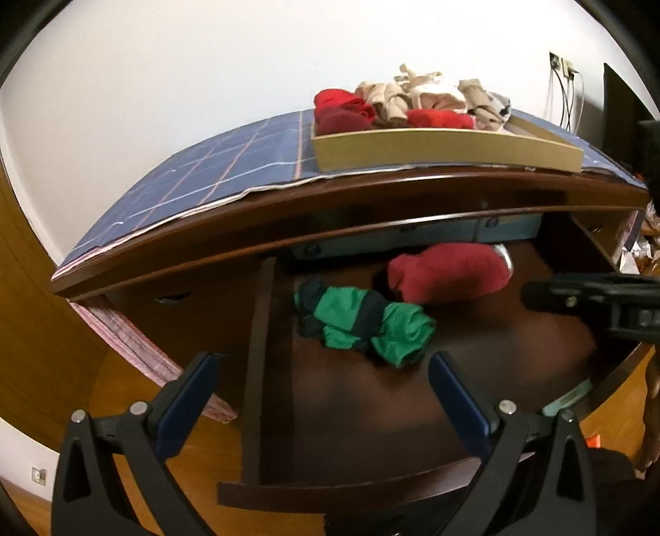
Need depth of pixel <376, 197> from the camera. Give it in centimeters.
around 19.0 centimeters
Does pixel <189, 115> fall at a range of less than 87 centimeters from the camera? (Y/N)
Y
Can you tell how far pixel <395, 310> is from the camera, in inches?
around 9.1 inches
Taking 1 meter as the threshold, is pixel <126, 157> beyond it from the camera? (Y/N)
N
